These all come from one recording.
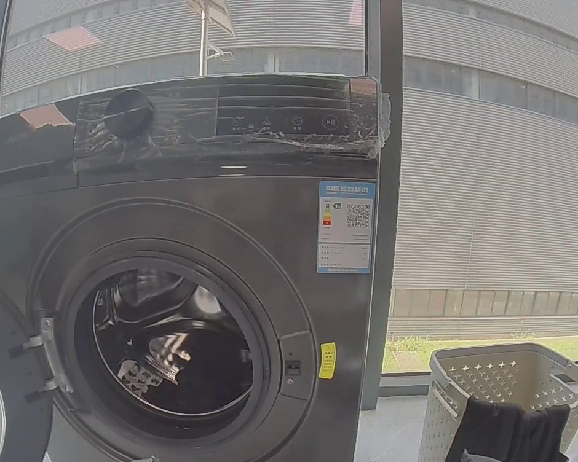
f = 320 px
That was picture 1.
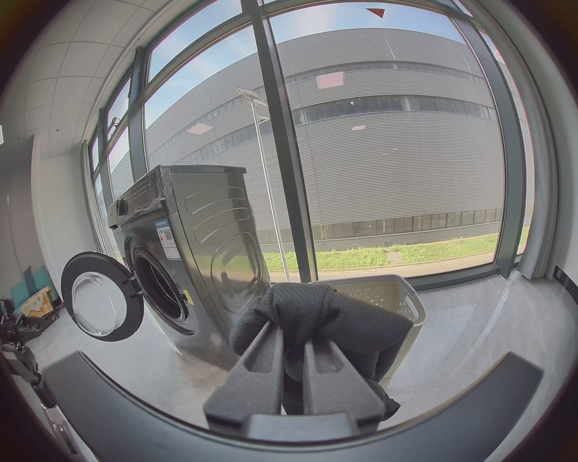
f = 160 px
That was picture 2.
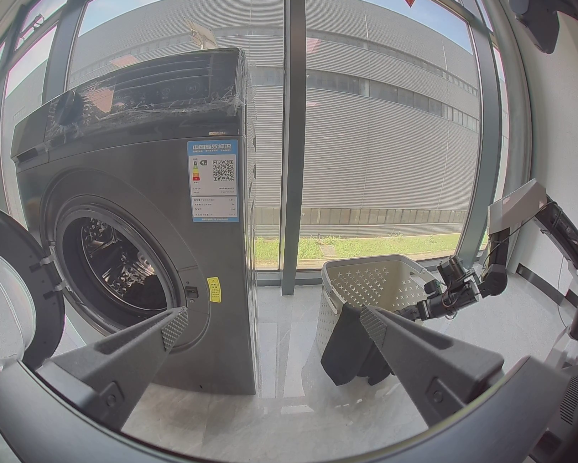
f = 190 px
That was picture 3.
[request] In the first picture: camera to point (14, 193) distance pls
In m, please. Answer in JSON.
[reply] {"result_m": 0.38}
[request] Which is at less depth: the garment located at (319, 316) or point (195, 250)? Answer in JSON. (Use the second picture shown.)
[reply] {"result": "garment located at (319, 316)"}
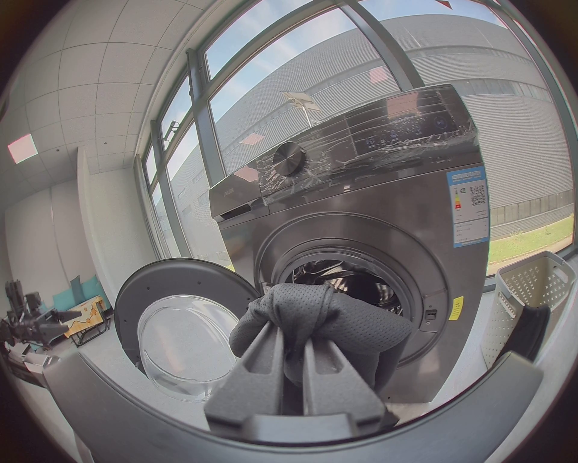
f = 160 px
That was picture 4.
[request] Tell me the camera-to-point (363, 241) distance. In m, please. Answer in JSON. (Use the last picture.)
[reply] {"result_m": 0.25}
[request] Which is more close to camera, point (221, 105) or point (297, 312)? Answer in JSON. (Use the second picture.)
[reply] {"result": "point (297, 312)"}
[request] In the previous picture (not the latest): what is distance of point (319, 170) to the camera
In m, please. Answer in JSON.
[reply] {"result_m": 0.89}
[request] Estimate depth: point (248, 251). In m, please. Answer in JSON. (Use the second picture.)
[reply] {"result_m": 0.63}
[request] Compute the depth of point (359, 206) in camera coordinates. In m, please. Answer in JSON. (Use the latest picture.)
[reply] {"result_m": 0.23}
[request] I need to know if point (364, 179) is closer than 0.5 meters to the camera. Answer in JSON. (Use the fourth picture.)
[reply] {"result": true}
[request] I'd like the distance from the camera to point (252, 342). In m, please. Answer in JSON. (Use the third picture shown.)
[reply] {"result_m": 0.38}
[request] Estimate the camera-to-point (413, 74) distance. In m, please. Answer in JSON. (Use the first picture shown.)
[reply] {"result_m": 0.97}
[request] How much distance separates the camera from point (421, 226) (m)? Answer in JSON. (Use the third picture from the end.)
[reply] {"result_m": 0.75}
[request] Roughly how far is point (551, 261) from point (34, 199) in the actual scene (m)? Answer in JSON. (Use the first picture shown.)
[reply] {"result_m": 1.55}
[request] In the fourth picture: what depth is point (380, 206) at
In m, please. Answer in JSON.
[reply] {"result_m": 0.21}
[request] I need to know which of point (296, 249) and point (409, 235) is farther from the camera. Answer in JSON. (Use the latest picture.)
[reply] {"result": "point (296, 249)"}
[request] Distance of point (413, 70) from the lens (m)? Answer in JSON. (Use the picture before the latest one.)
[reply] {"result_m": 0.70}
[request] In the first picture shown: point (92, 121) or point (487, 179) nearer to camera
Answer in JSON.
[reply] {"result": "point (92, 121)"}
